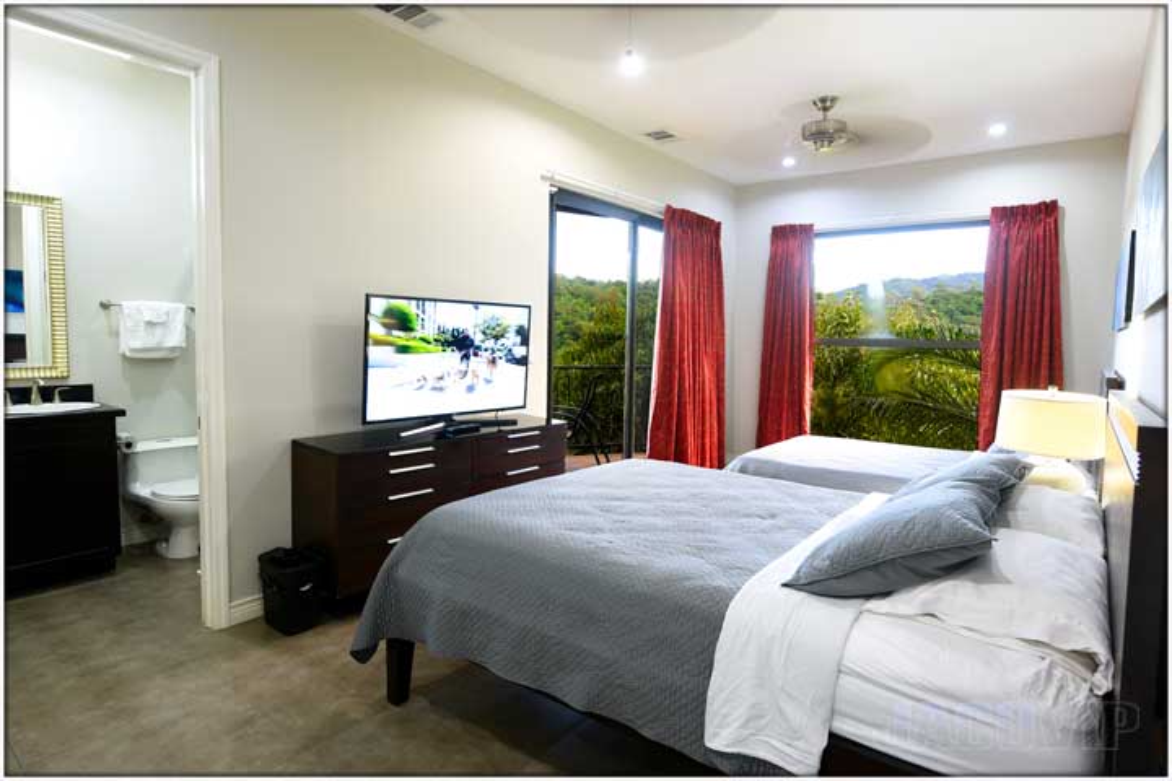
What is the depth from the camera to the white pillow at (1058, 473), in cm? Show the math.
Edges: (1024, 478), (1093, 492)
Real span across the view ≈ 28.1 cm
Apparent span = √((1093 - 1024)² + (492 - 478)²) = 70 px
Focal length ≈ 670 px
Depth = focal length × real span / apparent span = 670 × 28.1 / 70 = 269.0 cm
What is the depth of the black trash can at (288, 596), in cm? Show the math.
Edges: (292, 547), (292, 635)
Real span across the view ≈ 36.8 cm
Apparent span = 635 - 547 = 88 px
Depth = focal length × real span / apparent span = 670 × 36.8 / 88 = 280.2 cm
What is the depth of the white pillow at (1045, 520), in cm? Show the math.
Edges: (1002, 507), (1104, 533)
Real span across the view ≈ 32.1 cm
Apparent span = √((1104 - 1002)² + (533 - 507)²) = 105 px
Depth = focal length × real span / apparent span = 670 × 32.1 / 105 = 204.8 cm
